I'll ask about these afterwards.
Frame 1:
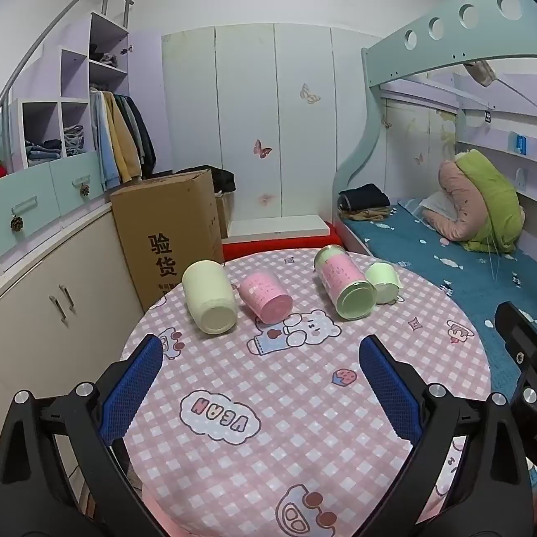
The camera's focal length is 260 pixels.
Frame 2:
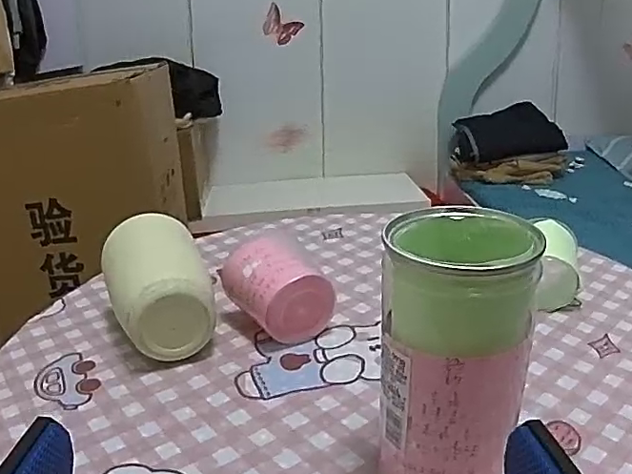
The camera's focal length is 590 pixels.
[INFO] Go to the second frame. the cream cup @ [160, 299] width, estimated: 7 cm
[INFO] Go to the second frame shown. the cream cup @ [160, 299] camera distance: 37 cm
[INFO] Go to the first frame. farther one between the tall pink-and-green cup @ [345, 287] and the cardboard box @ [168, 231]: the cardboard box
